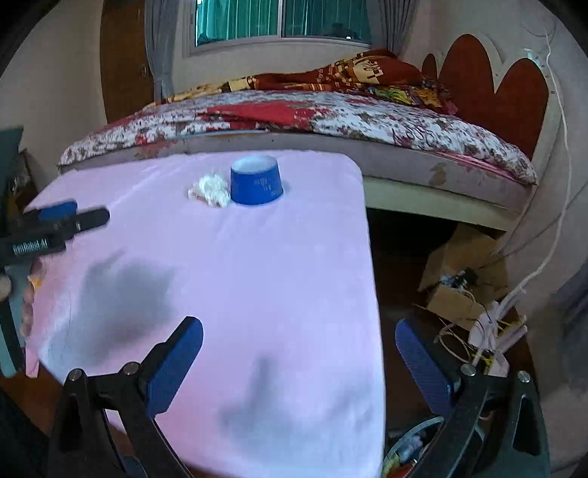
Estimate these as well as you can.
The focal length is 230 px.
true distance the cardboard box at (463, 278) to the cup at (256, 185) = 0.836 m.
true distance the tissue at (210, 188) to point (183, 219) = 0.060 m.
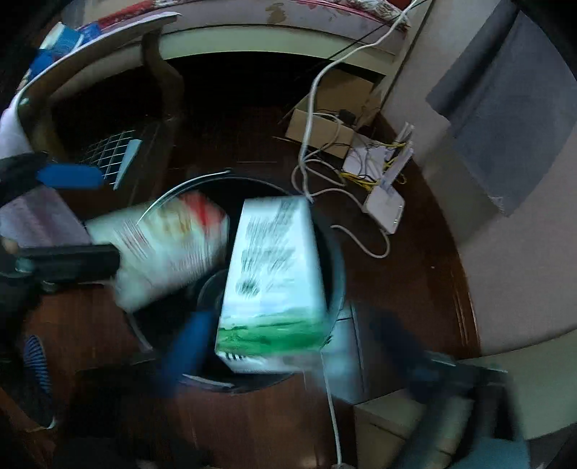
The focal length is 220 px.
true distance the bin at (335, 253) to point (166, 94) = 0.636 m.
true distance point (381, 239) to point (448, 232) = 0.219 m.
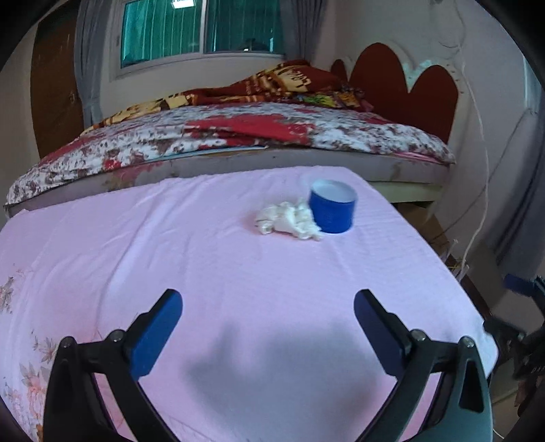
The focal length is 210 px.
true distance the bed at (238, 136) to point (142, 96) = 1.609 m.
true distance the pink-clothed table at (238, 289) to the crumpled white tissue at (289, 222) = 0.108 m.
